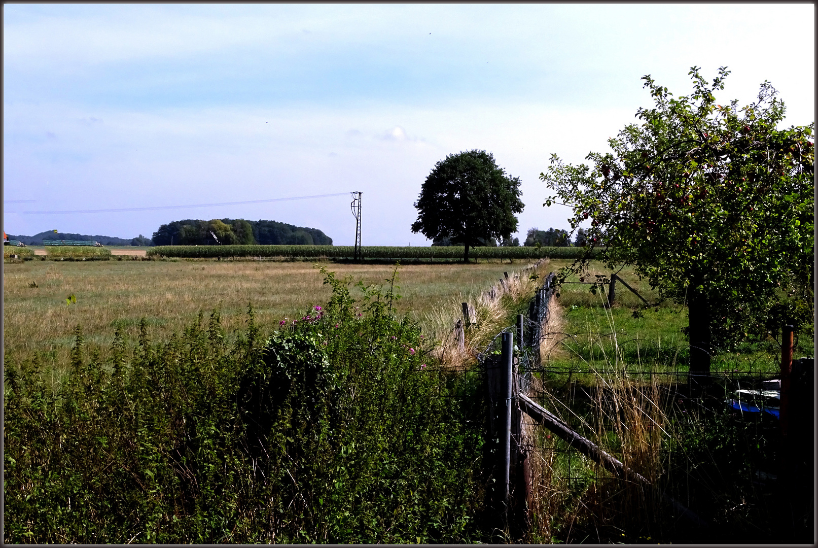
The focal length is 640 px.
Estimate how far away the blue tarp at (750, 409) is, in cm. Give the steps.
Endpoints: (727, 402), (779, 413)
True size ≈ 38.6 cm
Apparent size = √((779 − 727)² + (413 − 402)²) = 53 px
Distance from the camera = focal length × true size ÷ apparent size = 640 × 38.6 ÷ 53 = 466.1 cm
